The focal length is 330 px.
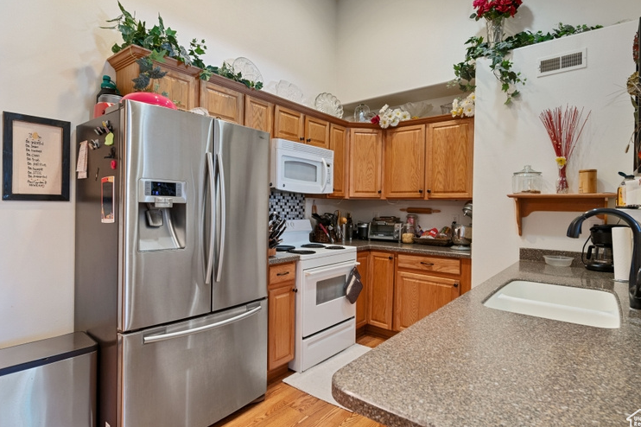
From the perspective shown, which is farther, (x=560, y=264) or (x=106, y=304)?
(x=560, y=264)

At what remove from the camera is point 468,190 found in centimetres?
309

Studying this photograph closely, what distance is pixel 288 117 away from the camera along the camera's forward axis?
2965mm

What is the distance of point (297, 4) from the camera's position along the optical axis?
358 cm

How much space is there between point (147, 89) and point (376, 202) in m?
2.71

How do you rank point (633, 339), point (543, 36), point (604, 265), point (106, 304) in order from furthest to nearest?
point (543, 36) → point (604, 265) → point (106, 304) → point (633, 339)

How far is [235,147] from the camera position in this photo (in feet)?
6.58

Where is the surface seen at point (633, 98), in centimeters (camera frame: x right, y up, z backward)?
(180, 66, -193)

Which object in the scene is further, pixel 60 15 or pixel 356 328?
pixel 356 328

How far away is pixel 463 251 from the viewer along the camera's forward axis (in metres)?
2.96

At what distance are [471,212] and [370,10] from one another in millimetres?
2589

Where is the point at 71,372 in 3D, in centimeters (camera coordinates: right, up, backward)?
(-121, -77, -159)

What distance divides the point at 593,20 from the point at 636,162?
146cm

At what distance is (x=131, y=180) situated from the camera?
5.14 ft

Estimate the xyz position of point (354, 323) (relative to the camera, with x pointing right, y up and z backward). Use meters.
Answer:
(0.32, -1.03, -3.12)

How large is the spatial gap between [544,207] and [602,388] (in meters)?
2.12

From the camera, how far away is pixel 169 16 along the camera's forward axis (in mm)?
2457

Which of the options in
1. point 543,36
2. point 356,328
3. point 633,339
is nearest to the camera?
point 633,339

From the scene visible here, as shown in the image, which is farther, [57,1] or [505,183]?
[505,183]

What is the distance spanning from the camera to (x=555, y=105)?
7.81ft

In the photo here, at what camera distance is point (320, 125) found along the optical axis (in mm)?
3296

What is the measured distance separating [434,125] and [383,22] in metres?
1.45

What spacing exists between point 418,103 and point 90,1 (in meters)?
3.05
